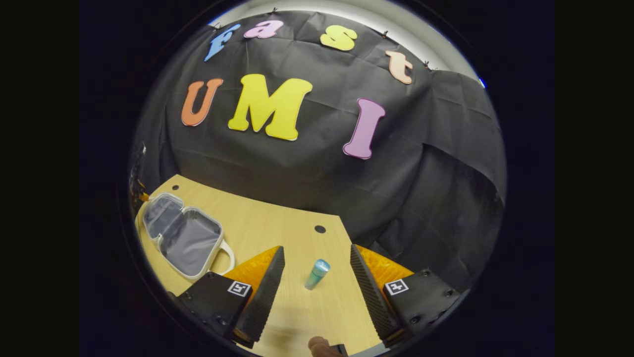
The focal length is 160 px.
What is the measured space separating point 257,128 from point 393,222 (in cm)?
96.6

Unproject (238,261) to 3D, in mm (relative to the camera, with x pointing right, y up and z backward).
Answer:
(-240, -247, -441)

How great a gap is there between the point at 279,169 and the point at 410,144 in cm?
71.7

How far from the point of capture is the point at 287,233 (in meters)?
0.650

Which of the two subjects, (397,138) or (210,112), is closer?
(210,112)

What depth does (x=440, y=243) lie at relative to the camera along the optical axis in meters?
0.632

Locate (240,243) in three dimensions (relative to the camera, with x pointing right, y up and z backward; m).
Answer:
(-0.260, -0.205, -0.516)

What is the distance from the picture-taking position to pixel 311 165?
0.716 meters

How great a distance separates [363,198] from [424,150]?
49.9cm

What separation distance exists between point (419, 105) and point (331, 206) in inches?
33.45

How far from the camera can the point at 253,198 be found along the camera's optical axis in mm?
792

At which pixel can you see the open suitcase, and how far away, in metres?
(183, 238), 0.382 metres

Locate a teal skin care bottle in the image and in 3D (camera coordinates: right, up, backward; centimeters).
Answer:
[317,273], at (0.9, -21.6, -34.1)

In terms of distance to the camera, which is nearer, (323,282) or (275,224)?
(323,282)

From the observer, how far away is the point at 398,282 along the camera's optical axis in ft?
0.230

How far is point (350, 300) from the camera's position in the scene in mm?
415

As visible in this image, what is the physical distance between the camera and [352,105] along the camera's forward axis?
0.611 metres

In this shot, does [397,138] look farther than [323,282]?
Yes

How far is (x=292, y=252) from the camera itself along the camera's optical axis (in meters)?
0.565

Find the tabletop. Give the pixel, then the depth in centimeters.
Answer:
(320,229), 74.2 centimeters
